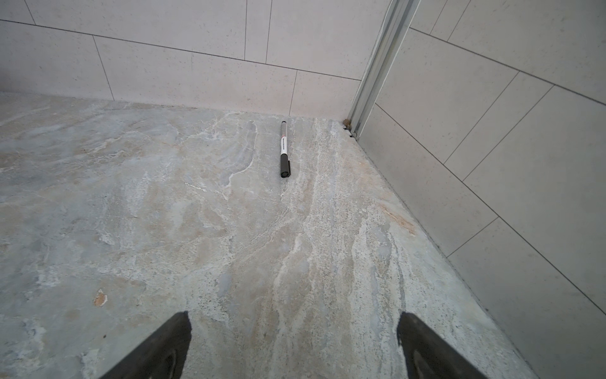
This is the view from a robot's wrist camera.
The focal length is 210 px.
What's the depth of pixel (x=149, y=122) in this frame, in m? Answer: approximately 0.323 m
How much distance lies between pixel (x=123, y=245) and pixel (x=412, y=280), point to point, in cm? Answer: approximately 27.8 cm
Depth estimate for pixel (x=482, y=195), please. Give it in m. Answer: approximately 0.262 m
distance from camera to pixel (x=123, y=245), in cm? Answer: approximately 18.6 cm
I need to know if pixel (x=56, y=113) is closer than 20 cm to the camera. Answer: no
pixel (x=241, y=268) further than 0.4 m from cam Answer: no
